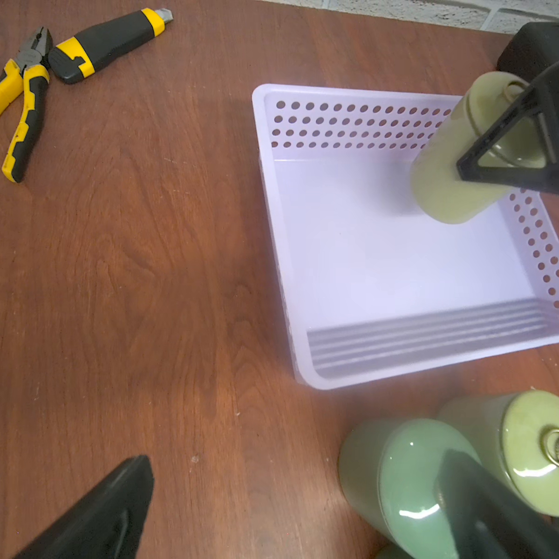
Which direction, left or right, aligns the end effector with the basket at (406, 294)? right
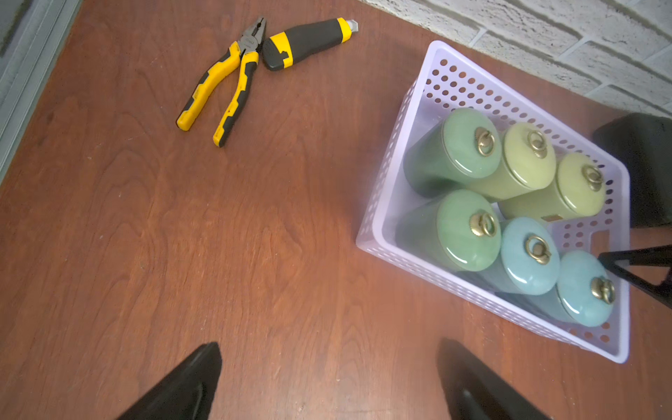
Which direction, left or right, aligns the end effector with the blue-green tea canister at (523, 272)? right
